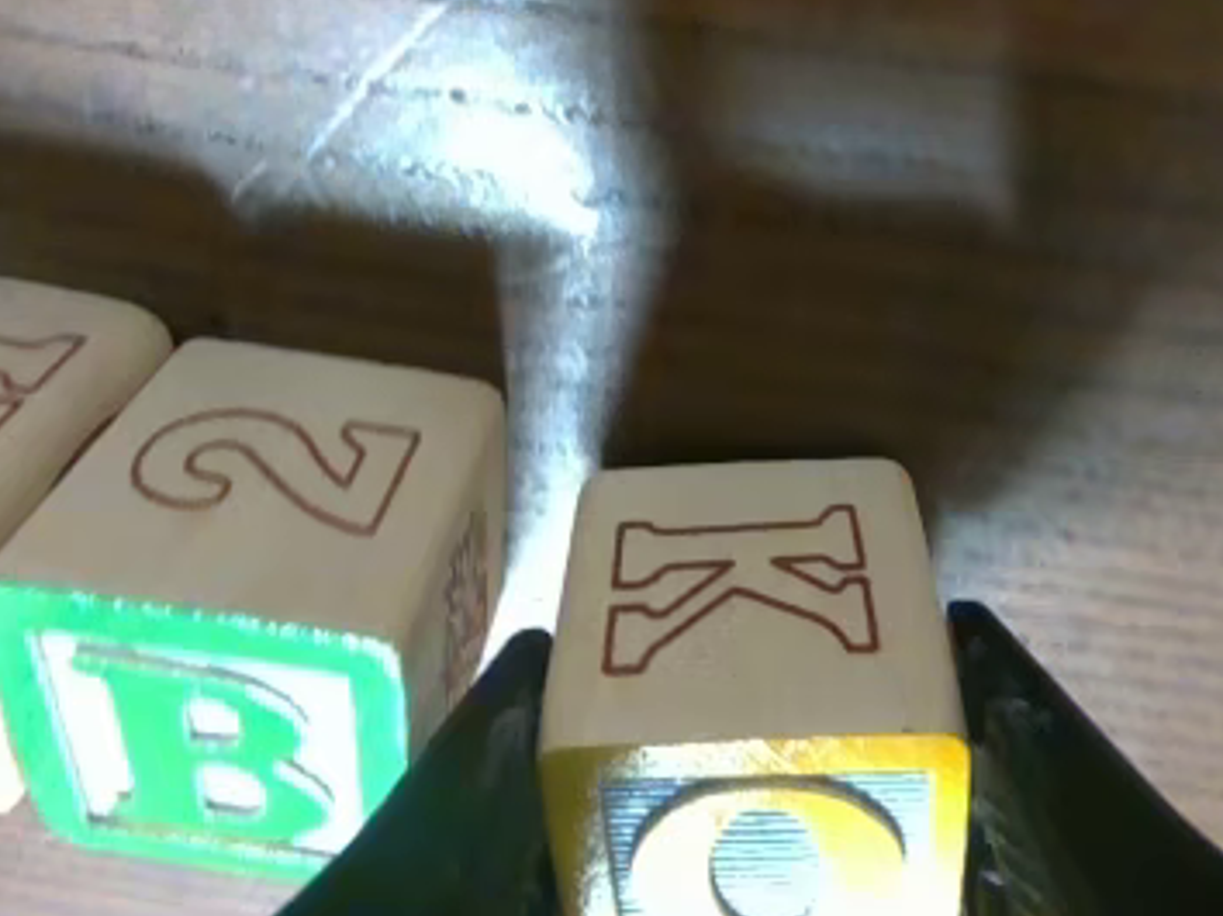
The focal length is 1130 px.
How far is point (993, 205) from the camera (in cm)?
8.9
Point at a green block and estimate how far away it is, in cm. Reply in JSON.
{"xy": [202, 720], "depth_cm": 8.1}
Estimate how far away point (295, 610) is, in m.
0.077
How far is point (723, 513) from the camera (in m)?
0.094
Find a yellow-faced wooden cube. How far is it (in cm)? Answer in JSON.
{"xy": [754, 734], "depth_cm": 7.5}
